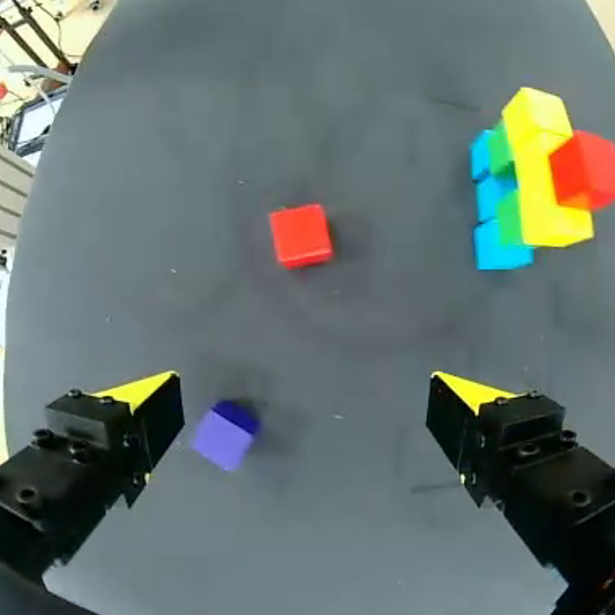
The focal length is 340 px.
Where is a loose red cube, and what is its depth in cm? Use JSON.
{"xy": [302, 236], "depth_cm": 19.5}
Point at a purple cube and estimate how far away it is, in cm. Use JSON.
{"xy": [223, 437], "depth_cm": 17.2}
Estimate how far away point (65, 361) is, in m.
0.206
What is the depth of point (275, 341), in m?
0.213
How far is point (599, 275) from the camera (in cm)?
22.4
